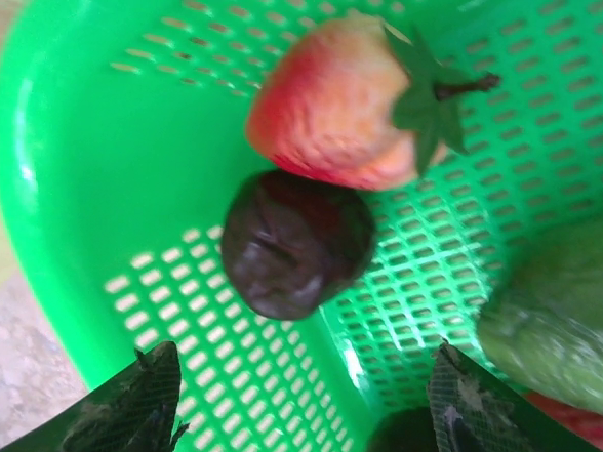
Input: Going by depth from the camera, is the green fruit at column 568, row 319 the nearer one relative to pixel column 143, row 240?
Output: Yes
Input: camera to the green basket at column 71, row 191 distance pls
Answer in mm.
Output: 127 mm
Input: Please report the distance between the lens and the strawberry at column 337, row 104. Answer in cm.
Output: 10.7 cm
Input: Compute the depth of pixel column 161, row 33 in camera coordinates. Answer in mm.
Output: 104 mm
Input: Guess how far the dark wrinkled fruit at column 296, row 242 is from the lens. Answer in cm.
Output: 13.6 cm
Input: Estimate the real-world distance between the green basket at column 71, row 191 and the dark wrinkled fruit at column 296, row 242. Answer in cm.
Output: 7.3 cm
